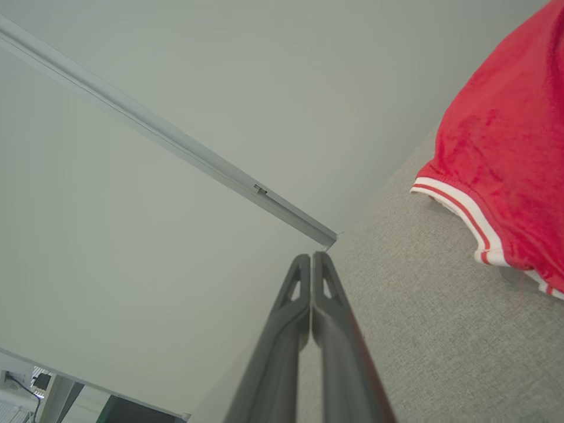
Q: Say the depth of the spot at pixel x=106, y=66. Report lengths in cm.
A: about 67.6 cm
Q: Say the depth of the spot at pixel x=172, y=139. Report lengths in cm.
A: about 72.9 cm
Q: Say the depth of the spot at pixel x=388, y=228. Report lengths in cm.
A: about 34.7 cm
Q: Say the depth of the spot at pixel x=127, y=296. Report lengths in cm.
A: about 92.6 cm
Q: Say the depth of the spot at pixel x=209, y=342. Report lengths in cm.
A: about 98.8 cm
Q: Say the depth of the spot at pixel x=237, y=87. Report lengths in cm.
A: about 67.4 cm
